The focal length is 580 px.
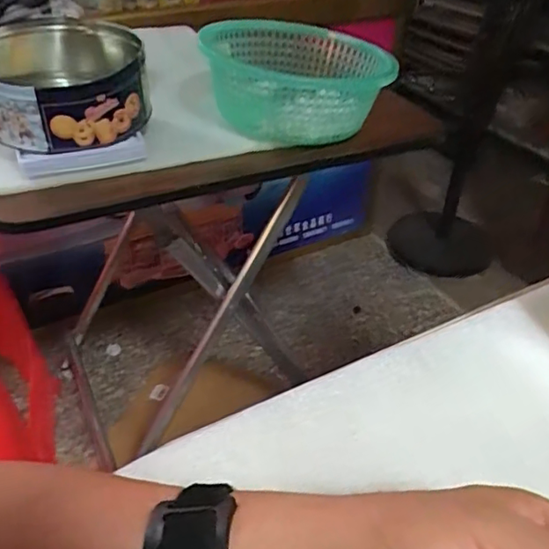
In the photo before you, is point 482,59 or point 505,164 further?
point 482,59

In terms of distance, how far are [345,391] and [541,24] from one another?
1798 mm

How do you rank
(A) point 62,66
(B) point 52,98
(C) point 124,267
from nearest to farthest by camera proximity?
(B) point 52,98, (A) point 62,66, (C) point 124,267

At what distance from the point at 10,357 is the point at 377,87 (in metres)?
0.994

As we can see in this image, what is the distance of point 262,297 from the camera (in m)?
1.598

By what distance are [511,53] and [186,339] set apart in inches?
52.58

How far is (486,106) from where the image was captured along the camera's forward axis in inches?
77.32

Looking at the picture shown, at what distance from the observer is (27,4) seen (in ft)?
3.819

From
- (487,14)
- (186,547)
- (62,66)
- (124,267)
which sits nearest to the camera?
(186,547)

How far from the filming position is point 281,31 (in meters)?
0.798

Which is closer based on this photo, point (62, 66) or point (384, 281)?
point (62, 66)

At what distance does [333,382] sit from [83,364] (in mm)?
1122

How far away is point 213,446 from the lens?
331 millimetres

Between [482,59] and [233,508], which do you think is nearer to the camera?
[233,508]

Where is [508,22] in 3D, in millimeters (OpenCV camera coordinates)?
(675, -729, 1671)

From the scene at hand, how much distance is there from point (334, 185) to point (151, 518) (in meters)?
1.451

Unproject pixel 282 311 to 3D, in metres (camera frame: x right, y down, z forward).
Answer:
(0.023, 0.103, 1.624)

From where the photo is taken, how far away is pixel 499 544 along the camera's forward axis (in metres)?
0.203

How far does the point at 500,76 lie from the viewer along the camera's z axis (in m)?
1.887

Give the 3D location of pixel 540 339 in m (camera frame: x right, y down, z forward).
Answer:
(0.173, 0.042, 0.376)

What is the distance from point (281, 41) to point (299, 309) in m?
0.937

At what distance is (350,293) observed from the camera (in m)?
1.656

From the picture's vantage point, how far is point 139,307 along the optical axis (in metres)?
1.551
